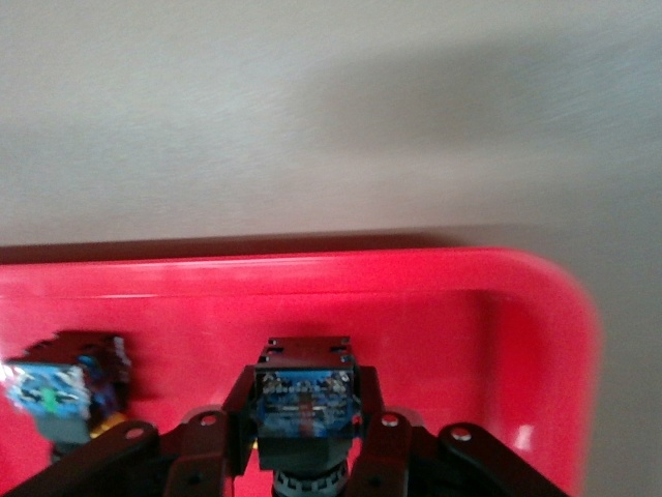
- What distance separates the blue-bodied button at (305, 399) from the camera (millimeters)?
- I'd say 135 mm.
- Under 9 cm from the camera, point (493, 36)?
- nope
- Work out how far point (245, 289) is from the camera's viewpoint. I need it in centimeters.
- 13.9 cm or so.
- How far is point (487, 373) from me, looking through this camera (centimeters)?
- Estimated at 16.8 cm.
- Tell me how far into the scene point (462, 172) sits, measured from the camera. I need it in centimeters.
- Its depth is about 14.5 cm.
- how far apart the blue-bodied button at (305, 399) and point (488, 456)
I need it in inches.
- The distance is about 2.4 in.
